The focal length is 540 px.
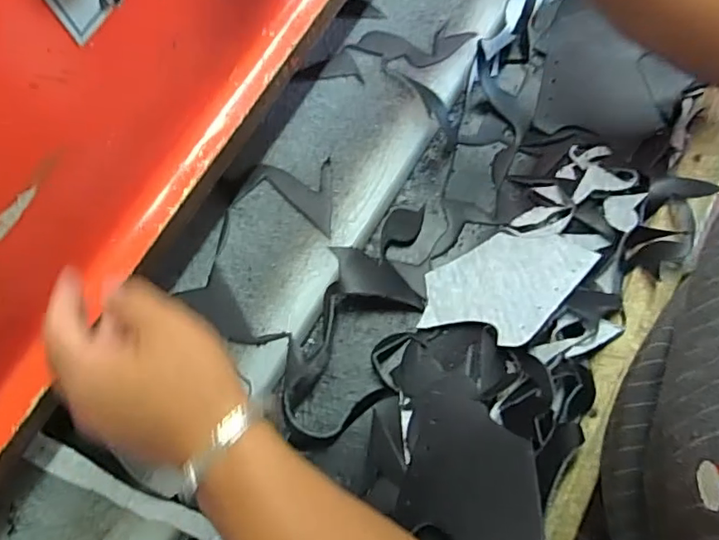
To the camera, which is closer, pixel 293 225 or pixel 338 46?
pixel 293 225

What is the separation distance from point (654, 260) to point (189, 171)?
1.140ft

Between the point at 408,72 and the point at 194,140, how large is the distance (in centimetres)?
21.0

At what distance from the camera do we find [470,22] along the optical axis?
0.509 metres

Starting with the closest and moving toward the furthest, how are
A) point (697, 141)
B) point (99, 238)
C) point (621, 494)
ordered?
point (621, 494), point (99, 238), point (697, 141)

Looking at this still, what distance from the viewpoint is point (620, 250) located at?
42.2cm

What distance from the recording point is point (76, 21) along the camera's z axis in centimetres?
27.6

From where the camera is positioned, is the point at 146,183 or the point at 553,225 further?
the point at 553,225

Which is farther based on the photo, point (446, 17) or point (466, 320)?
point (446, 17)

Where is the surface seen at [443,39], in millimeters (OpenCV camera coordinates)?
(79, -216, 507)

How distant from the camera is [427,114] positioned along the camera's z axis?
48.0cm

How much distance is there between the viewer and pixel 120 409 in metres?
0.264

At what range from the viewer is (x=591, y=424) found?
0.372 meters

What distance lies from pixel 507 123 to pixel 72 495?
18.71 inches

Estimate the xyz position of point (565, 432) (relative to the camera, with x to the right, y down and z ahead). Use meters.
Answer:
(0.135, 0.106, 0.355)

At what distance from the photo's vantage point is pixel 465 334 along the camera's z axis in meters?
0.439

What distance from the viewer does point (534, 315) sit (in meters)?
0.410

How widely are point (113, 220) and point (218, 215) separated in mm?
110

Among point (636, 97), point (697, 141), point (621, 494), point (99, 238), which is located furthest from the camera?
point (636, 97)

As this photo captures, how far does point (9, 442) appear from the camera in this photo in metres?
0.342

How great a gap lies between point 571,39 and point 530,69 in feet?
0.148

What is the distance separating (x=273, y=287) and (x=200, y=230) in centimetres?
8.5

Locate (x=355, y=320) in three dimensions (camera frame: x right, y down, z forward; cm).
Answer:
(-0.3, 4.4, 46.6)
